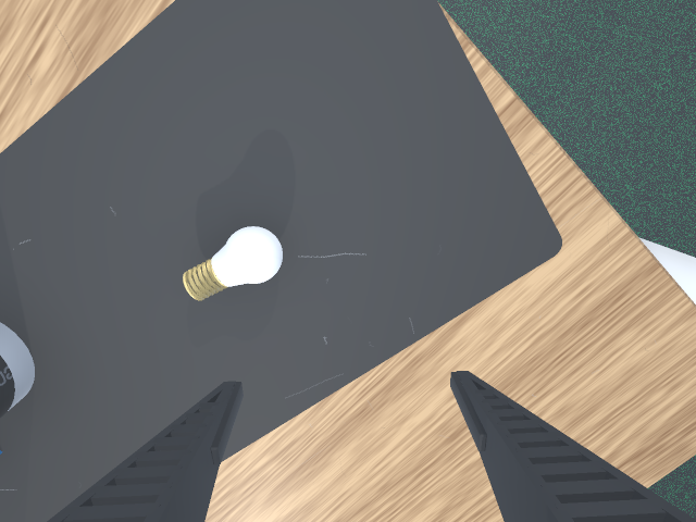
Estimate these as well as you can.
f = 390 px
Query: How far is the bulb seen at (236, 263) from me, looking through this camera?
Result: 17.8 centimeters
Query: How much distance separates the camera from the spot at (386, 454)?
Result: 25.3 centimeters
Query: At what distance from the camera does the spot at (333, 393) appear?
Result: 23.6 centimeters
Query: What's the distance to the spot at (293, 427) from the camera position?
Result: 24.3 centimeters
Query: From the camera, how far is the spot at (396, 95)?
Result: 18.2 centimeters
